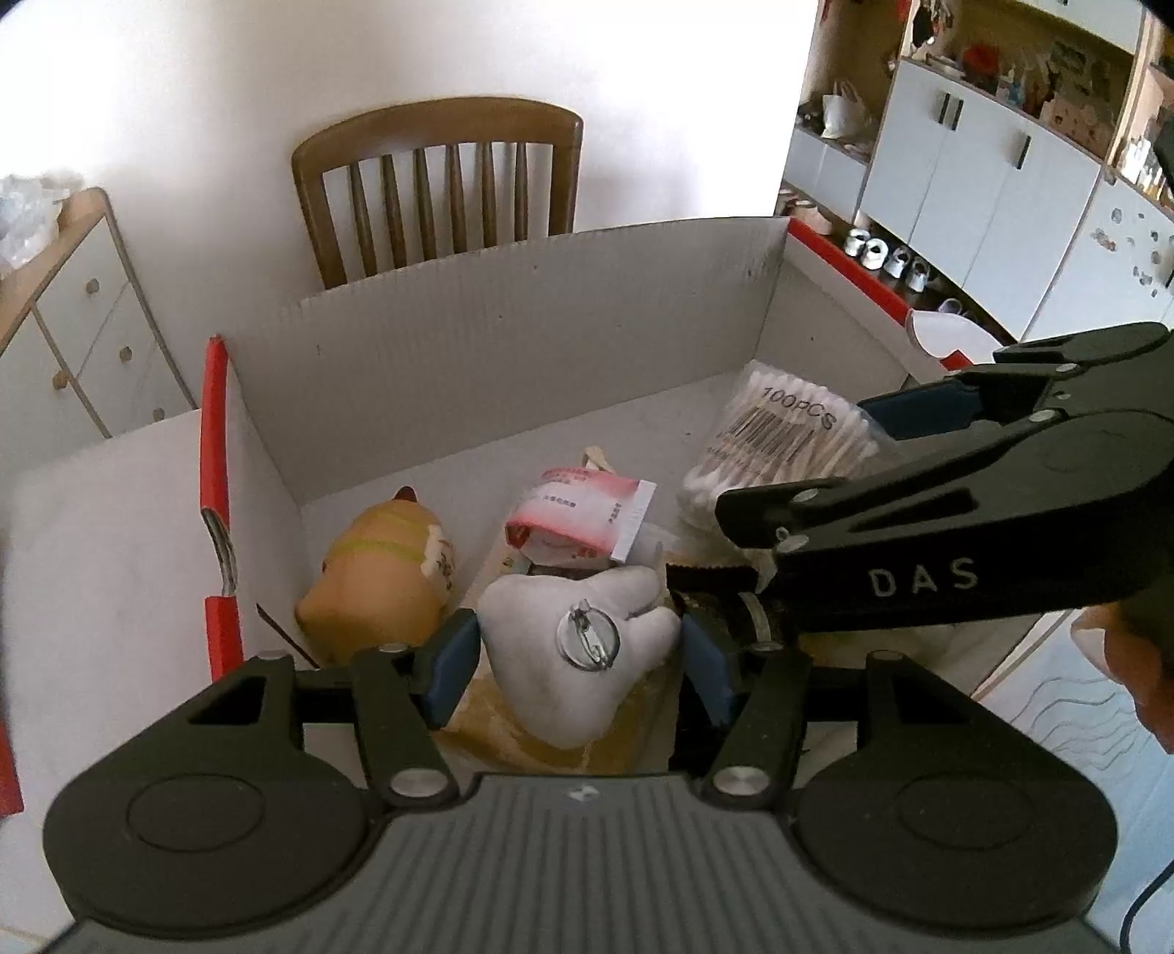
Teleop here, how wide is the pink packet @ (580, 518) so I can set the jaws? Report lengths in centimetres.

Just about 3.9 centimetres.

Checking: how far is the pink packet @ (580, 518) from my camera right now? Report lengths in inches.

It's roughly 6.7 inches from the lens.

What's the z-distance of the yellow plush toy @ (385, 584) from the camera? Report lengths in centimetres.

It's about 17.5 centimetres away.

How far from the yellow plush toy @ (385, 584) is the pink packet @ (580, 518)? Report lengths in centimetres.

Somewhere around 6.9 centimetres.

